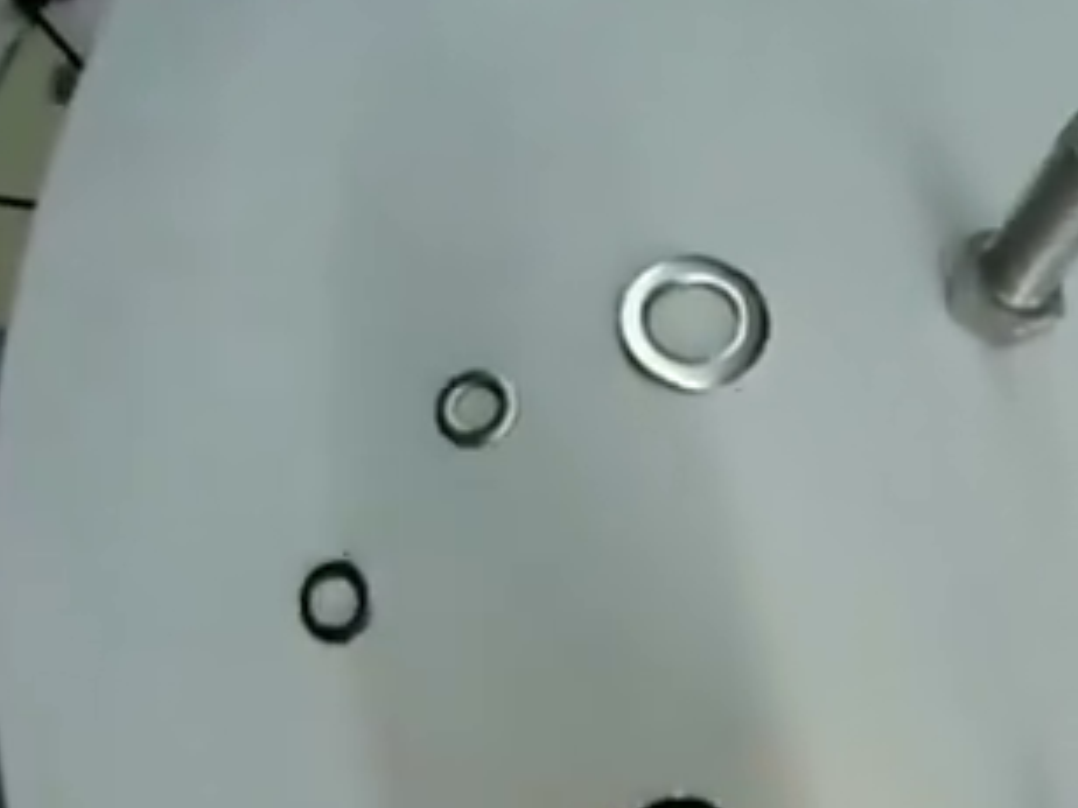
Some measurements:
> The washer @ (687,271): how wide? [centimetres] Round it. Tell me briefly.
Around 3 cm, I'd say.
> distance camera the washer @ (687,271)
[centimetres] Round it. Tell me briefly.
Looks like 17 cm.
